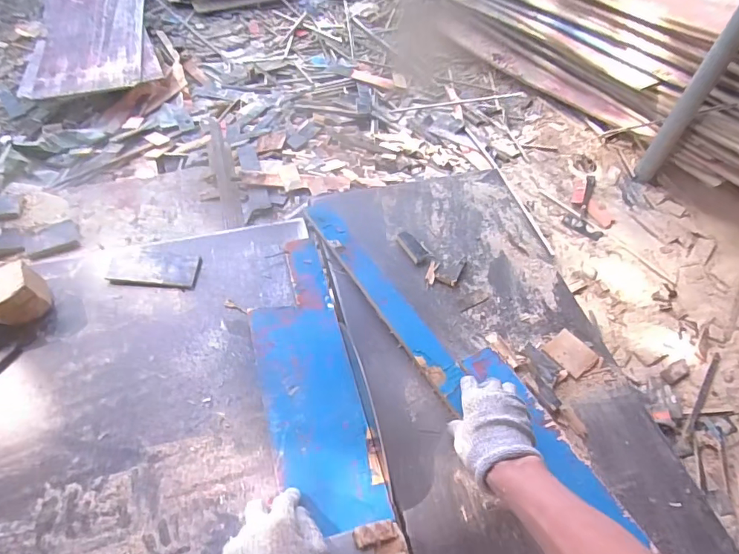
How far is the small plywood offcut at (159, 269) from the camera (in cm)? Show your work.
Endpoints: (109, 266), (199, 272)
Physical size ≈ 14.4 cm
Size in the image = sqrt((199 - 109)^2 + (272 - 266)^2) = 90 px
Focal length ≈ 480 px
Distance = focal length * physical size / size in the image = 480 * 14.4 / 90 = 76.8 cm
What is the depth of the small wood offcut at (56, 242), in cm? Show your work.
Endpoints: (24, 250), (80, 235)
Physical size ≈ 10.8 cm
Size in the image = sqrt((80 - 24)^2 + (250 - 235)^2) = 58 px
Distance = focal length * physical size / size in the image = 480 * 10.8 / 58 = 89.4 cm
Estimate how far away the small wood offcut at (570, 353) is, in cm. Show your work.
Endpoints: (552, 337), (590, 370)
Physical size ≈ 7.7 cm
Size in the image = sqrt((590 - 552)^2 + (370 - 337)^2) = 50 px
Distance = focal length * physical size / size in the image = 480 * 7.7 / 50 = 73.9 cm
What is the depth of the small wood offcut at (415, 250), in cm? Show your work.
Endpoints: (401, 231), (425, 263)
Physical size ≈ 6.8 cm
Size in the image = sqrt((425 - 401)^2 + (263 - 231)^2) = 40 px
Distance = focal length * physical size / size in the image = 480 * 6.8 / 40 = 81.6 cm
